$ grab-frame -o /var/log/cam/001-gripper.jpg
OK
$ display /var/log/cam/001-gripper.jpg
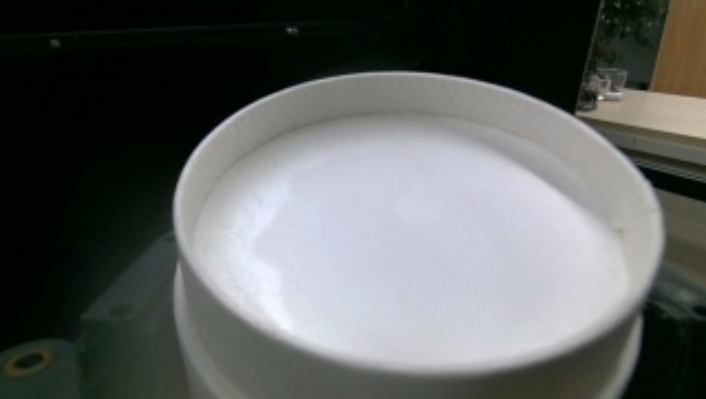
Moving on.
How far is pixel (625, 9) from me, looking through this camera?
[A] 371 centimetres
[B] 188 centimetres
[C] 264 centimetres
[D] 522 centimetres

A

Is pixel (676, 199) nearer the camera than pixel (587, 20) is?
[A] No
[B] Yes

A

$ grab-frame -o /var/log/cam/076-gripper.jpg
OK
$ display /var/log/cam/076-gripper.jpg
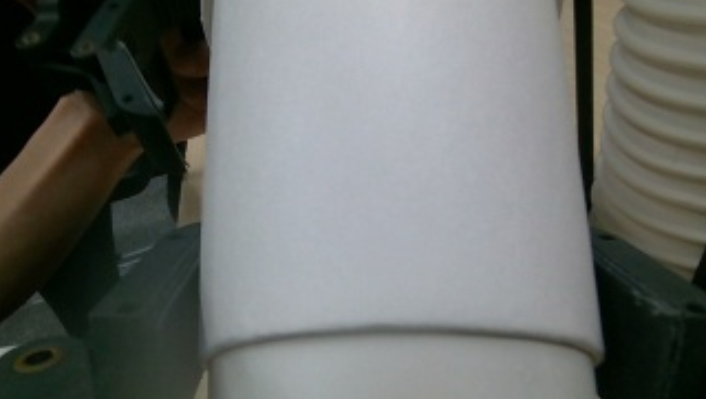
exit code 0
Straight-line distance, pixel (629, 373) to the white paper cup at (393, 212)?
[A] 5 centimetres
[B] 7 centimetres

A

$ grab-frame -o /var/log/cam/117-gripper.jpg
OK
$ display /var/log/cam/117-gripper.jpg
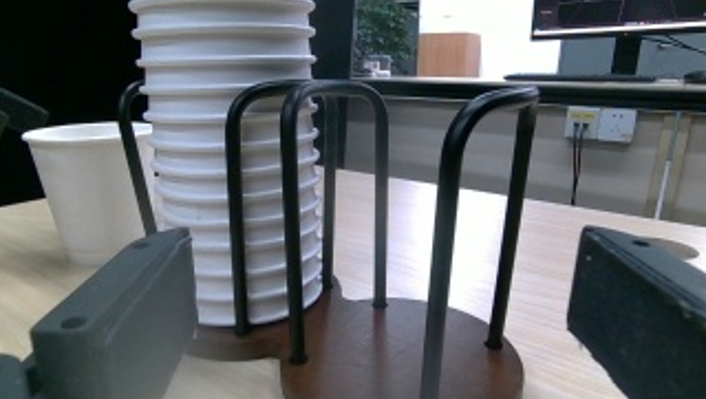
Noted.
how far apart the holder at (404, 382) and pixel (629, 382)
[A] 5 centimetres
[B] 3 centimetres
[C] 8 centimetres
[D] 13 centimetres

D

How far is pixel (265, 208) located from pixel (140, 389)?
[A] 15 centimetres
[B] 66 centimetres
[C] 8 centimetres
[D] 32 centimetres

A

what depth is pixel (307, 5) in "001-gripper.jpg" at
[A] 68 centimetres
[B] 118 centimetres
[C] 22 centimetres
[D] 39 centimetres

B

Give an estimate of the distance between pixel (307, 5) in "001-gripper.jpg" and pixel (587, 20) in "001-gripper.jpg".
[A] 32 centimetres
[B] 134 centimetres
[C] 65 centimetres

C

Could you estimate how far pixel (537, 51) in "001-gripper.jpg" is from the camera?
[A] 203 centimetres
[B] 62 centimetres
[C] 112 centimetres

C

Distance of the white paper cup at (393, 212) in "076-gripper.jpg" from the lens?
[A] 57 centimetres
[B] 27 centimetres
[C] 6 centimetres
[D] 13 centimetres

C

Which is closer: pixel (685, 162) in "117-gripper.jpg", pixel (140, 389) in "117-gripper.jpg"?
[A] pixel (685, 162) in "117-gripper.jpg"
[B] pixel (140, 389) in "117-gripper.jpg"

B

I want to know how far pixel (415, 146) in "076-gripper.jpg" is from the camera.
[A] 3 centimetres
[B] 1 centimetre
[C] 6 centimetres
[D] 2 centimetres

C

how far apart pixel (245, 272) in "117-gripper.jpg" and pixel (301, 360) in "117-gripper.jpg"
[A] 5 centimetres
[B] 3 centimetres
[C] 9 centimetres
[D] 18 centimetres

A

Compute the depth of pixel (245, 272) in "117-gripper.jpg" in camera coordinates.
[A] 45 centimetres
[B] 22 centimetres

B

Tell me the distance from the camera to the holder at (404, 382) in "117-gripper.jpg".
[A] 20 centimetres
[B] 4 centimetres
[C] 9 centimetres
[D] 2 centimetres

A

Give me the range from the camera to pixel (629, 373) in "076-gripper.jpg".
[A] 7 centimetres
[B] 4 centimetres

A

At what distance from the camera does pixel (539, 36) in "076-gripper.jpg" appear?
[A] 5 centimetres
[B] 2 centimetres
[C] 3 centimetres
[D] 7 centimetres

D

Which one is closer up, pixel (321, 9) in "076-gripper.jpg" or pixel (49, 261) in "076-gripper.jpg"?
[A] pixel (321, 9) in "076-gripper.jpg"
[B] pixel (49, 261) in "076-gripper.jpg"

A

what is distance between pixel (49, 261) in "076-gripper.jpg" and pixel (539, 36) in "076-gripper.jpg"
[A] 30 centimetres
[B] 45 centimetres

A

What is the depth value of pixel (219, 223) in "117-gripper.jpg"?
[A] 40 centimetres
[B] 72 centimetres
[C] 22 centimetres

C

